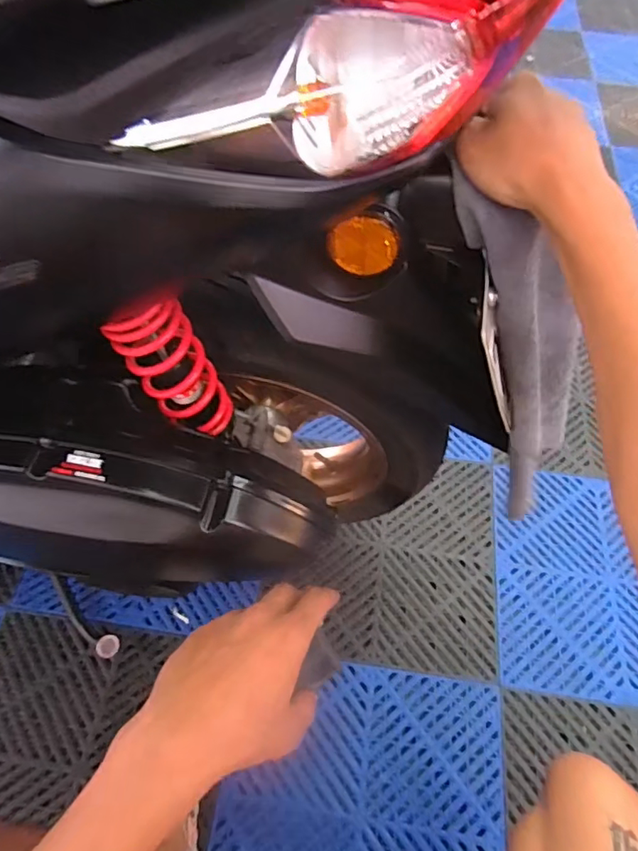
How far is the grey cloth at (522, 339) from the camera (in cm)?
44.8
